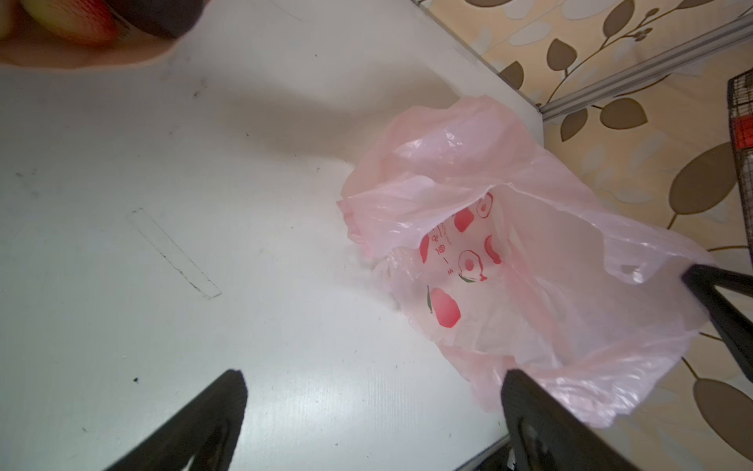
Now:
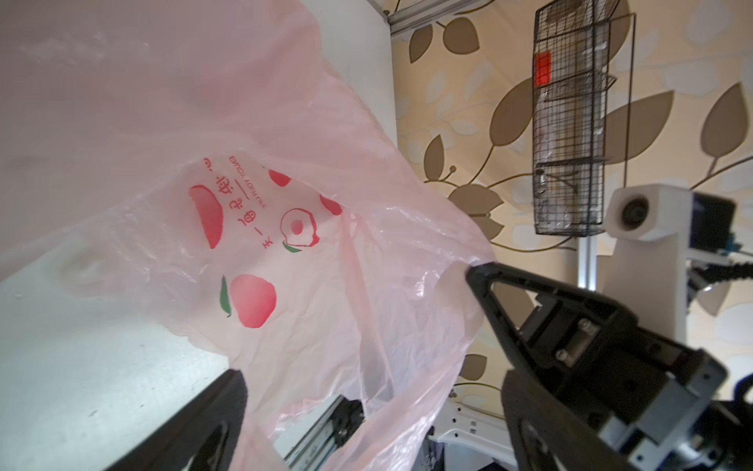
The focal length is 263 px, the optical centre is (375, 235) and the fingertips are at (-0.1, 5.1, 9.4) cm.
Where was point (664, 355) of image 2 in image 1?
out of view
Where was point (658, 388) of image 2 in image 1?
out of view
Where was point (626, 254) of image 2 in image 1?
out of view
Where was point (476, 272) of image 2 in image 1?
[698, 269]
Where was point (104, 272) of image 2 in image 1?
[379, 259]
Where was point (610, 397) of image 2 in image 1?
out of view
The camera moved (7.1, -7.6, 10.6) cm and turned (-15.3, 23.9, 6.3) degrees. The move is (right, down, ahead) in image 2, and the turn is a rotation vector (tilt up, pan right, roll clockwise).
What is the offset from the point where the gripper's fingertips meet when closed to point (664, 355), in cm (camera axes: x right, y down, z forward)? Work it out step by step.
Match in image 1: out of view, so can't triangulate
Estimated depth: about 12.7 cm
Right of the camera: about 14.0 cm
Down from the camera: about 5.4 cm
Offset = (right, down, depth) - fingertips = (14.0, 5.4, 12.7) - (-0.1, 5.1, 9.4) = (14.1, 0.3, 3.3) cm
Between the fingers? no
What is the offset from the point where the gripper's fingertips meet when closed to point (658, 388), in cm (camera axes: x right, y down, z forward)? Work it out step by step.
Match in image 1: out of view, so can't triangulate
Estimated depth: about 11.6 cm
Right of the camera: about 12.6 cm
Down from the camera: about 6.3 cm
Offset = (right, down, depth) - fingertips = (12.6, 6.3, 11.6) - (-0.1, 5.1, 9.4) = (12.7, 1.2, 2.2) cm
Between the fingers? no
